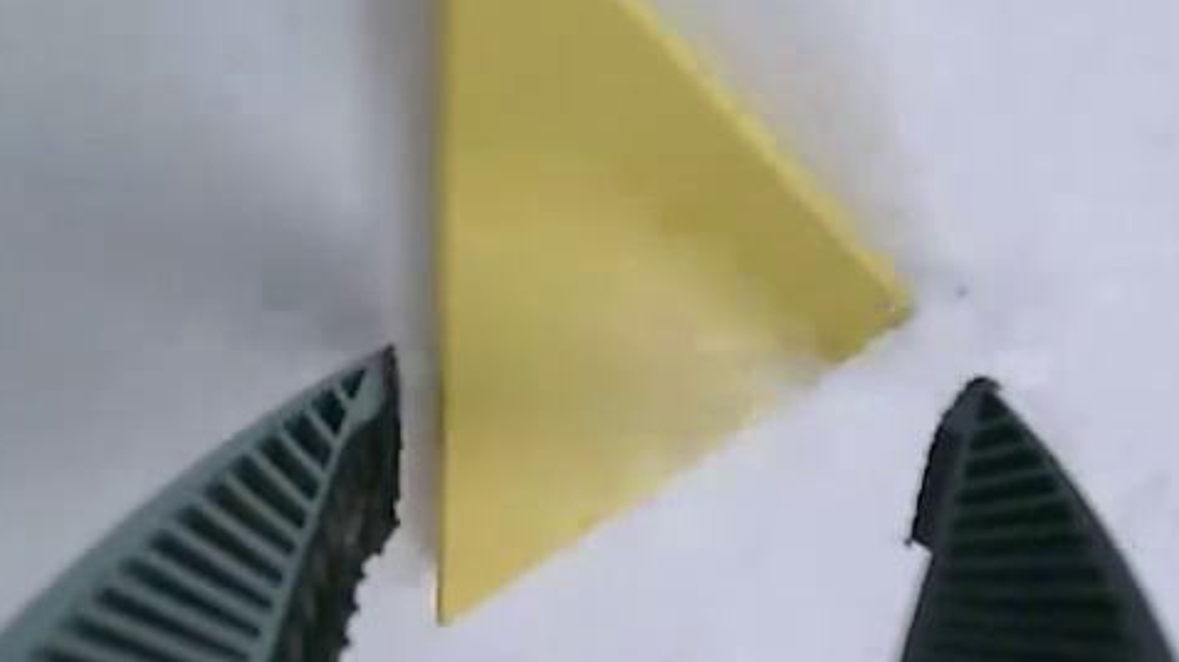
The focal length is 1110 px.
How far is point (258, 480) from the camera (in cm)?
10.2
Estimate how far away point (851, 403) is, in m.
0.135
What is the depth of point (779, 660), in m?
0.154
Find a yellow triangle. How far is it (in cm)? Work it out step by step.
Location: (596, 243)
Opposite edges: (436, 211), (839, 211)
Size in the image = 839 - 436 = 403 px
Actual size ~ 4.4 cm
Depth = focal length * actual size / size in the image = 1110 * 4.4 / 403 = 12.1 cm
